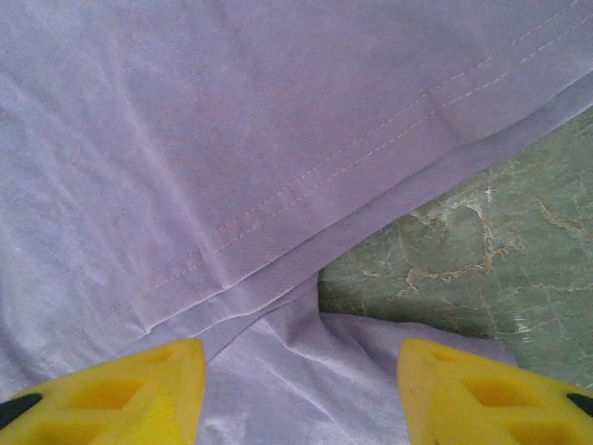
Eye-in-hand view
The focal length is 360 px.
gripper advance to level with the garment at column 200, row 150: 0.09 m
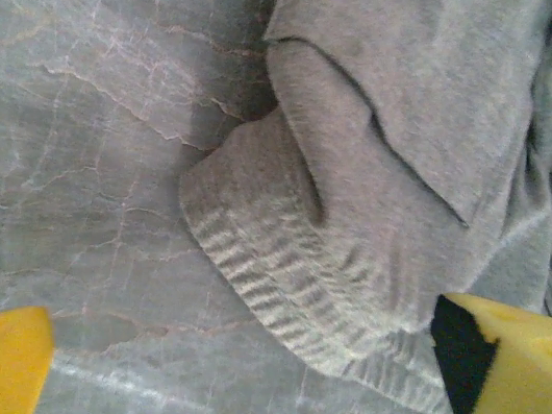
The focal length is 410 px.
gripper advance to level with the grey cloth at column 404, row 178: 0.08 m
